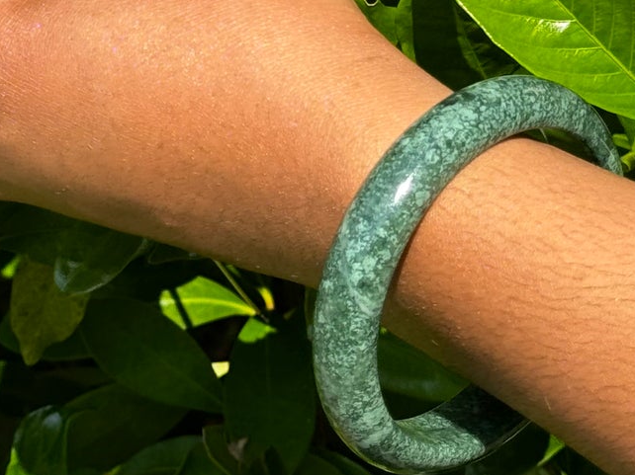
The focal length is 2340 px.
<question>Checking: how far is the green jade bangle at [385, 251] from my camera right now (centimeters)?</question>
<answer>About 37.9 centimeters.</answer>
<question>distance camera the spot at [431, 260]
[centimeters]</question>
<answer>About 38.8 centimeters.</answer>
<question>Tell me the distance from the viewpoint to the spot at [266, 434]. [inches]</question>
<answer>About 19.5 inches.</answer>
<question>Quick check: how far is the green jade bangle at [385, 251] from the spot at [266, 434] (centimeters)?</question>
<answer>About 12.8 centimeters.</answer>
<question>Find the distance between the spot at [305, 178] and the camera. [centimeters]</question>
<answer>About 40.3 centimeters.</answer>
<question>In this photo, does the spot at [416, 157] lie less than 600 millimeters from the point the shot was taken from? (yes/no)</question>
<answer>Yes.</answer>
